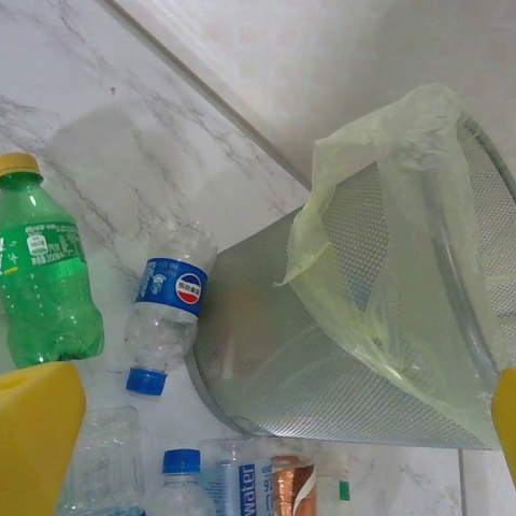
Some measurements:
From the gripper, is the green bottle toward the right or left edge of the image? left
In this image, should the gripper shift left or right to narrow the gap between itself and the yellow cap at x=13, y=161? left
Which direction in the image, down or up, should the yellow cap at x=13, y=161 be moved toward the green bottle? down
